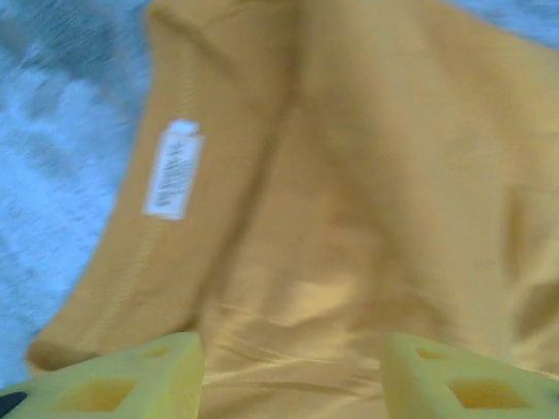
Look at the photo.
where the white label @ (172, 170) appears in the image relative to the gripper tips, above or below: above
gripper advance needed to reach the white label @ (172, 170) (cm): 10
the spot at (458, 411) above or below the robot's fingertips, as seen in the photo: below
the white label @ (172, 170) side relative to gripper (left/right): left
